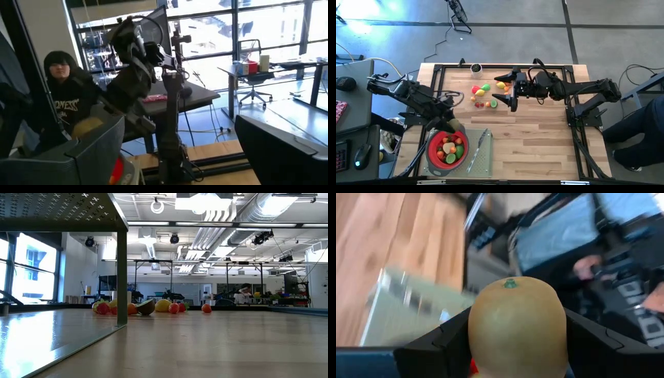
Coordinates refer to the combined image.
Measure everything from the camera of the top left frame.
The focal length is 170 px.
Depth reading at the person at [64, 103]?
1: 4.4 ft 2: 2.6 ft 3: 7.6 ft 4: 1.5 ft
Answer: 1
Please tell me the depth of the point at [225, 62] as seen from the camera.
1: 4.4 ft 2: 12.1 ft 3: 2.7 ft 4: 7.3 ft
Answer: 2
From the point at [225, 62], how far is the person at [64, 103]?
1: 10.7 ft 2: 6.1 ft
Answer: 1
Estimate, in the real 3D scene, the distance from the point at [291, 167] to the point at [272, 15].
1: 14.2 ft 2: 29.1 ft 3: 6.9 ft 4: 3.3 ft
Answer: 1
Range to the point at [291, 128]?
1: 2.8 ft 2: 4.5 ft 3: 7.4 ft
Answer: 3
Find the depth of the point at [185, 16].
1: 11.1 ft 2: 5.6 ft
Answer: 1
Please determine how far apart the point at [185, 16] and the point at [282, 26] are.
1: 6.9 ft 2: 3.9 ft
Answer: 1
